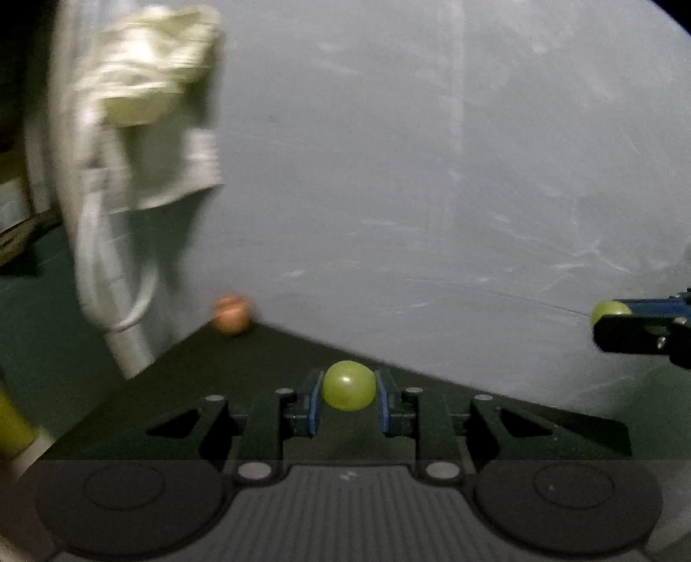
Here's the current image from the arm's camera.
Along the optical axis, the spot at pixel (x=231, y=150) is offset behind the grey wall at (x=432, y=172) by 0.090 m.
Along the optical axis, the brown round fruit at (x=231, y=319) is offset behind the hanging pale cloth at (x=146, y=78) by 0.205 m.
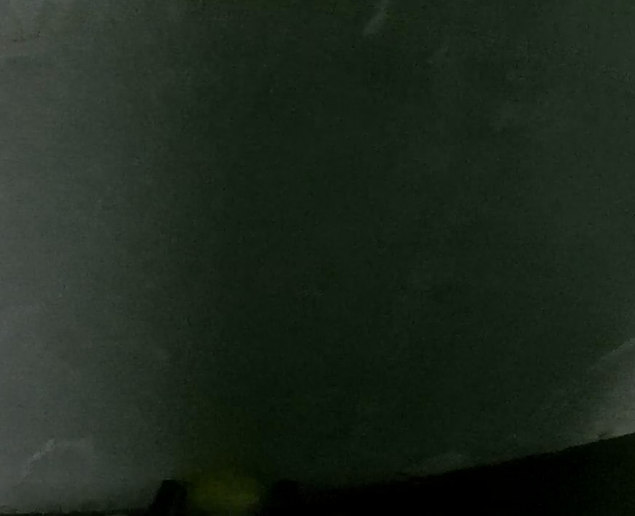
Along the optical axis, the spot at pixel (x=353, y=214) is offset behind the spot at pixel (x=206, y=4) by 0.030 m.
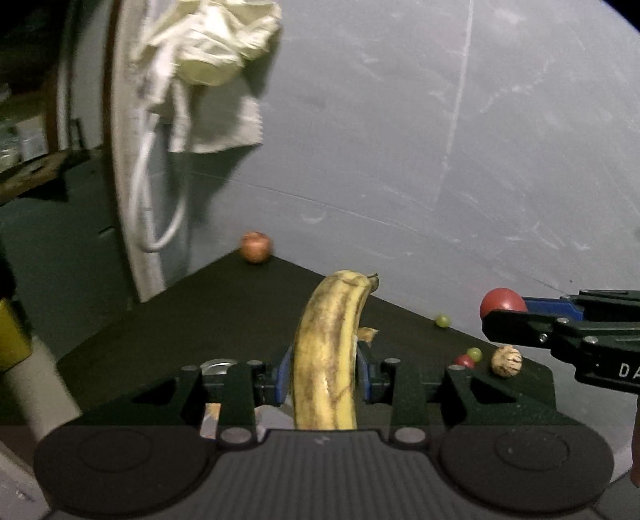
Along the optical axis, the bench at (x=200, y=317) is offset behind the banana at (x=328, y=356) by 0.304 m.
